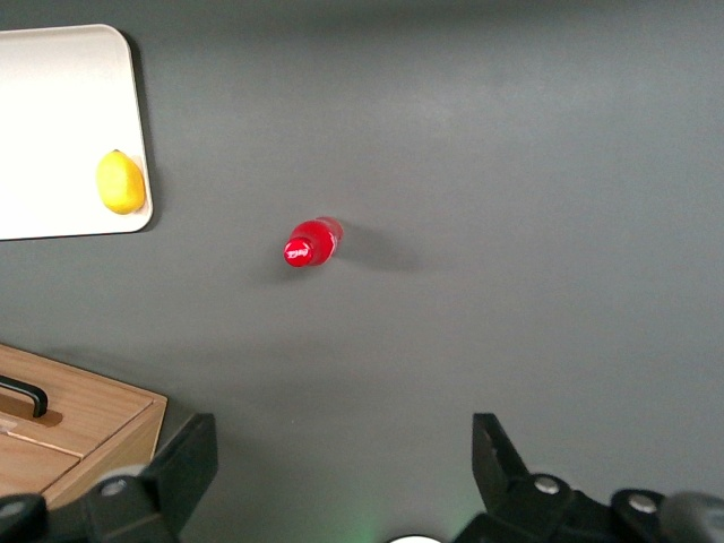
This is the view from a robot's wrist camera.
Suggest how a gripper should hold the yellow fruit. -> Gently, around its sides.
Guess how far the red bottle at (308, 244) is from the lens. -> Estimated at 16.8 inches.
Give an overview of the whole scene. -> A gray surface is seen from above, with a white tray holding a yellow fruit at the upper left and a small red bottle near the middle. A wooden piece of furniture with a black handle sits at the lower left. Black gripper fingers reach in from the bottom edge.
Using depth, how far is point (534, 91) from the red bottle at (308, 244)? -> roughly 14.8 inches
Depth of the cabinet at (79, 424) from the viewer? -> 21.2 inches or so.
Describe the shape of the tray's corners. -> The tray's visible corners are rounded.
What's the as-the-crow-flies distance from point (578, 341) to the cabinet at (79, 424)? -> Around 26.7 inches, point to point.
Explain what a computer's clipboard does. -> It temporarily stores copied or cut content so it can be pasted elsewhere.
